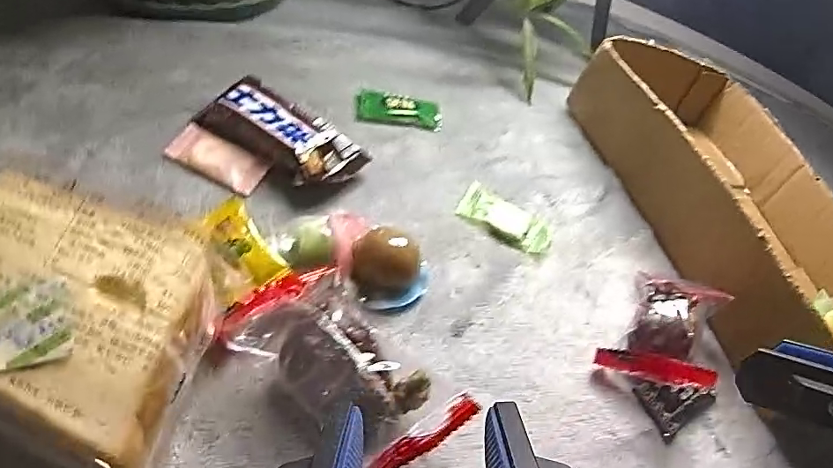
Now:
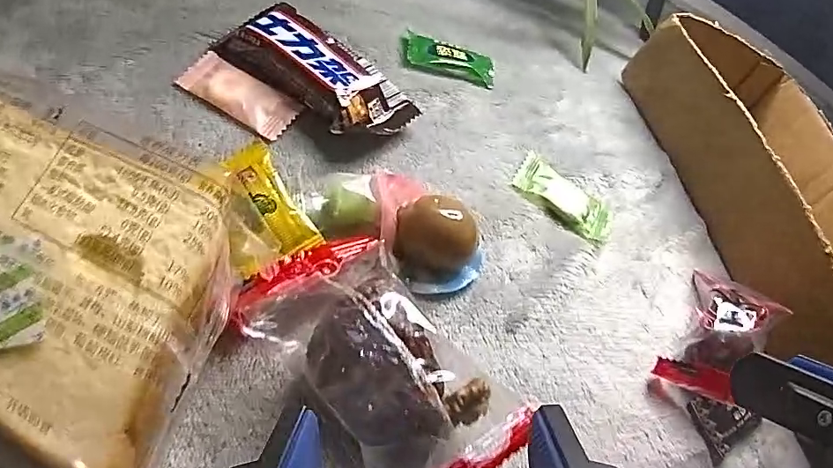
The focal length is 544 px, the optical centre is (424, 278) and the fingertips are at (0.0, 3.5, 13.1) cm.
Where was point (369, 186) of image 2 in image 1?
[327, 225]
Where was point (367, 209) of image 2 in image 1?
[325, 244]
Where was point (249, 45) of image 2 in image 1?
[221, 116]
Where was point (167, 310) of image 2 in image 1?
[164, 324]
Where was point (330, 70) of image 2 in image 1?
[290, 131]
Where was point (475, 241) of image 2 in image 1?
[418, 263]
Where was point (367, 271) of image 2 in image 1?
[324, 291]
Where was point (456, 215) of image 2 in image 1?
[401, 243]
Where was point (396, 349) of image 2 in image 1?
[344, 347]
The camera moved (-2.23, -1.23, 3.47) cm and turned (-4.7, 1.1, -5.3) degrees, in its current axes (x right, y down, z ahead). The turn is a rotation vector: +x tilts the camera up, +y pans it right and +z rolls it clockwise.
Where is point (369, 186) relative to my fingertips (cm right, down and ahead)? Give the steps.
In image 1: (327, 225)
Lens distortion: small
Without the rotation = (327, 225) rotated by (4.7, -1.1, 5.3) degrees = (322, 170)
Parallax in x = 322 - 369 = -47 px
Pixels from centre = 322 - 424 = -102 px
Depth = (focal length * move right - pixels from centre * move ahead) / parallax = (544 * (-2.23) - (-102) * 3.47) / (-47) = (-1213.12 - (-353.94)) / (-47) = -859.18 / (-47) = 18.3 cm
Right of the camera = (x - centre x) * depth / focal length = (369 - 424) * 18.3 / 544 = -1.9 cm
Down from the camera = (y - centre y) * depth / focal length = (186 - 278) * 18.3 / 544 = -3.1 cm
From the fingertips = (right, down, depth) - fingertips = (-1.9, -3.1, 18.3) - (0.0, 3.5, 13.1) = (-1.9, -6.6, 5.2) cm
Between the fingers? no
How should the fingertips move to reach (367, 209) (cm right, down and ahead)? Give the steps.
In image 1: (325, 244)
Lens distortion: small
Without the rotation = (325, 244) rotated by (4.7, -1.1, 5.3) degrees = (319, 189)
Parallax in x = 319 - 367 = -48 px
Pixels from centre = 319 - 424 = -105 px
Depth = (focal length * move right - pixels from centre * move ahead) / parallax = (544 * (-2.23) - (-105) * 3.47) / (-48) = (-1213.12 - (-364.35)) / (-48) = -848.77 / (-48) = 17.7 cm
Right of the camera = (x - centre x) * depth / focal length = (367 - 424) * 17.7 / 544 = -1.9 cm
Down from the camera = (y - centre y) * depth / focal length = (209 - 278) * 17.7 / 544 = -2.2 cm
From the fingertips = (right, down, depth) - fingertips = (-1.9, -2.2, 17.7) - (0.0, 3.5, 13.1) = (-1.9, -5.7, 4.6) cm
Between the fingers? no
